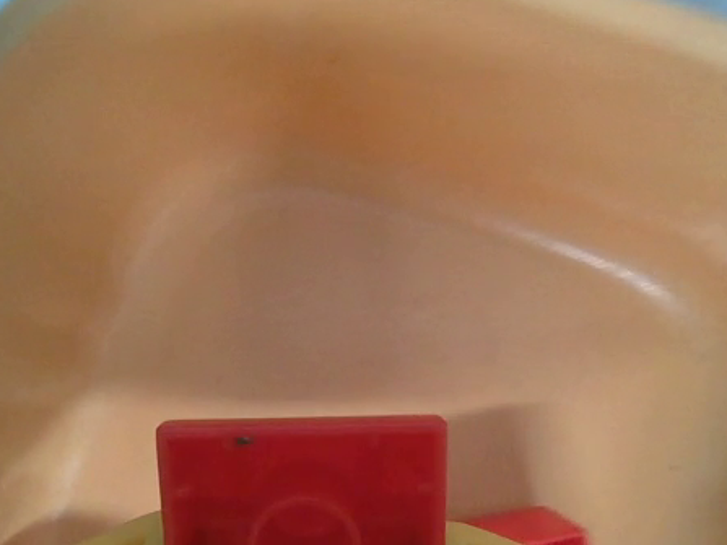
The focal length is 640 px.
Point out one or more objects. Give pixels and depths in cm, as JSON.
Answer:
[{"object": "red lego", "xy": [301, 493], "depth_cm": 6.5}, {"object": "orange container", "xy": [332, 235], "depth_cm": 14.2}]

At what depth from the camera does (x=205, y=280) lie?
0.139 meters

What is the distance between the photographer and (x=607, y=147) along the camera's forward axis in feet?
0.385

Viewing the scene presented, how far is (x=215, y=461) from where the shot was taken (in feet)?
0.213

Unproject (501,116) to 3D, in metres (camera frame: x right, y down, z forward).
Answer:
(0.024, -0.028, 0.119)

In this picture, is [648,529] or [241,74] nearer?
[241,74]

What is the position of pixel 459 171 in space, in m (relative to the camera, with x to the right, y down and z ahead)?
(0.019, -0.020, 0.135)

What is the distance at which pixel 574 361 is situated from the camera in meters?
0.142

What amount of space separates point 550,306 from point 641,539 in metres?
0.053

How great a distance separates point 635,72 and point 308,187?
2.63 inches

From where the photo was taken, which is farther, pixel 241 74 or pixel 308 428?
pixel 241 74

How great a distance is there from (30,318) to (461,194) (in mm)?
89

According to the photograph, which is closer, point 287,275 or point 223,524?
point 223,524

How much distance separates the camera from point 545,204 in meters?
0.136

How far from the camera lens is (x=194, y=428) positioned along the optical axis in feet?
0.215

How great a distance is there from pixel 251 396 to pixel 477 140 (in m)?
0.070

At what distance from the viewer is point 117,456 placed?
0.433ft

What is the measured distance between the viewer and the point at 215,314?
138 mm
